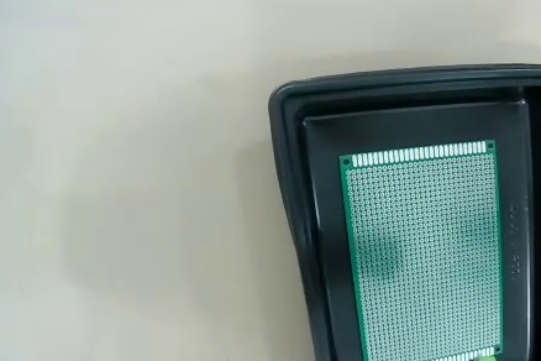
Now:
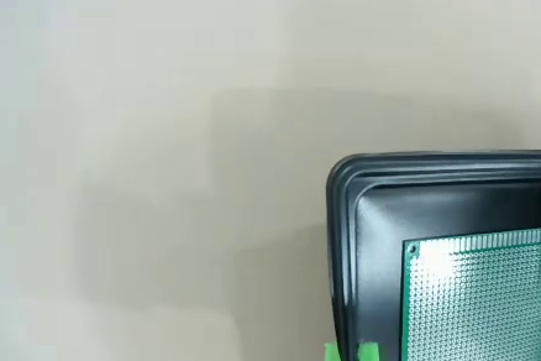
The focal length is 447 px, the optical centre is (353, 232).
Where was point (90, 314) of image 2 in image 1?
out of view
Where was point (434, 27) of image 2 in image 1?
[151, 18]
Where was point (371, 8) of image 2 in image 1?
[102, 17]
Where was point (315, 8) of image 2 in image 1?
[64, 29]
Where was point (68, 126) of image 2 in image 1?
out of view
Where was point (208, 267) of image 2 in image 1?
[19, 247]
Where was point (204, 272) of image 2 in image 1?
[17, 251]
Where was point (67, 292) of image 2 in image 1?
out of view
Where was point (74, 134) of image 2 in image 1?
out of view
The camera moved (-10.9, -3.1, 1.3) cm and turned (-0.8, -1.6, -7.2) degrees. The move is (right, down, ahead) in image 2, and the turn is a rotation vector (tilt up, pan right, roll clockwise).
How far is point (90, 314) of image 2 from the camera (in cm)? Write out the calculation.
Match in image 1: out of view, so can't triangulate
Estimated depth ≈ 17.9 cm
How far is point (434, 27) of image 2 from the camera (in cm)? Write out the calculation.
Match in image 1: (151, 18)
Lens distortion: too large to triangulate
Estimated depth ≈ 16.7 cm
